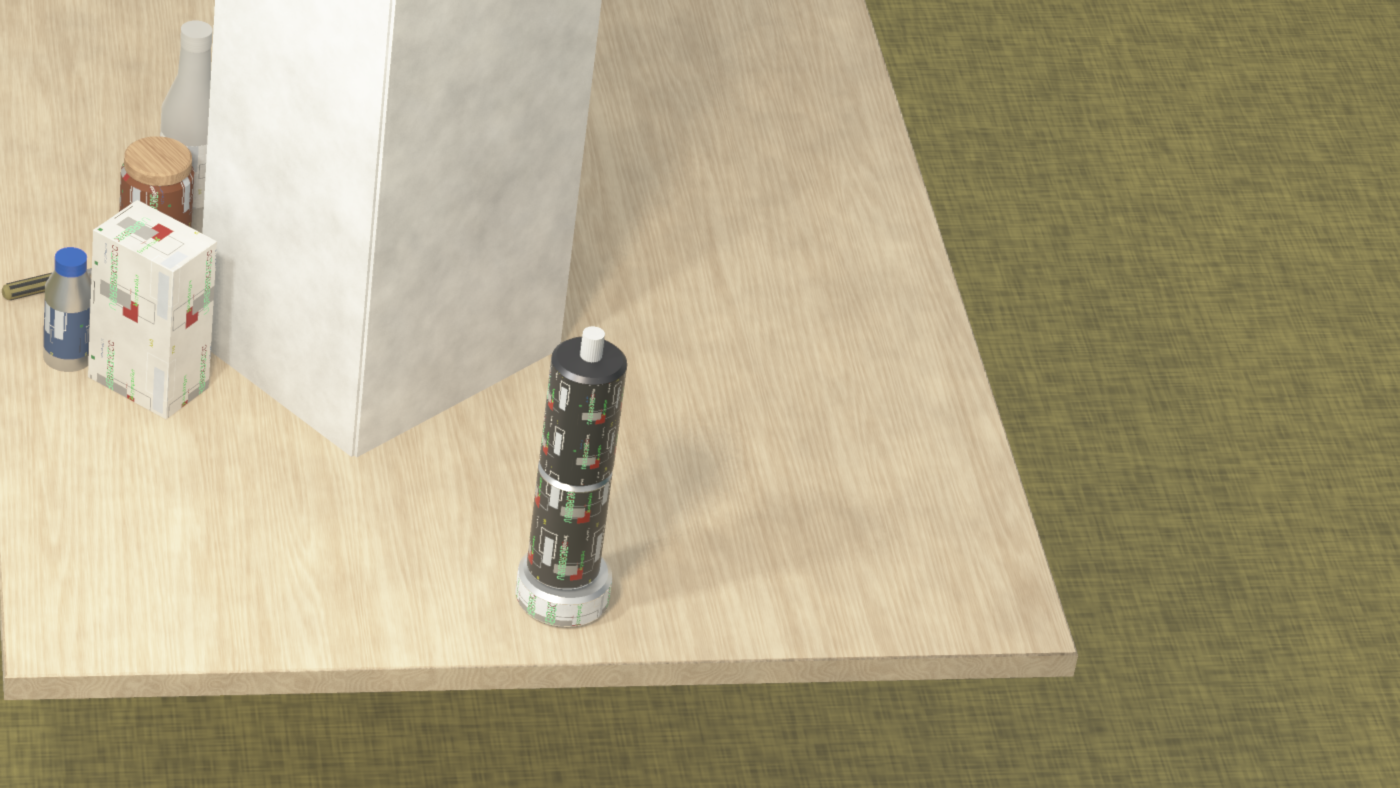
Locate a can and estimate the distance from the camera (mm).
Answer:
(567, 532), 3876 mm

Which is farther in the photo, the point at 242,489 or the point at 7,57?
the point at 7,57

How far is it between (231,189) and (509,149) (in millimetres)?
264

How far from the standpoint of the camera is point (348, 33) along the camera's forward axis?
383.3cm

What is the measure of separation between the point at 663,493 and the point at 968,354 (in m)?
0.393

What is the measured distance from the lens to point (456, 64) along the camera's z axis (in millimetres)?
3886

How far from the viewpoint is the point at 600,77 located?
4620 mm

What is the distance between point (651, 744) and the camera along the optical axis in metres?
4.798

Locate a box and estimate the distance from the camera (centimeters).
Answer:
(151,308), 403.4 centimeters

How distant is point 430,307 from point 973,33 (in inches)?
81.05

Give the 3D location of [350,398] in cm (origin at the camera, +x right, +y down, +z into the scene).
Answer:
(-32.2, 0.4, 405.2)

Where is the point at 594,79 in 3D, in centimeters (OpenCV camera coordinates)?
(-11.1, -33.0, 461.6)

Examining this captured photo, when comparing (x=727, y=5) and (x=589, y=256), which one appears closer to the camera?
(x=589, y=256)

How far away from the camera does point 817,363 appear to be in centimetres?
428.0

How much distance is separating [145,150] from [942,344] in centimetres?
80.1

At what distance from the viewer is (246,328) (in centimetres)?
412.8

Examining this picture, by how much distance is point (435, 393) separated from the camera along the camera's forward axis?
4.131 meters

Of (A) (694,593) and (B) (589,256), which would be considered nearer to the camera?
(A) (694,593)

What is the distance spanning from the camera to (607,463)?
3.841 metres
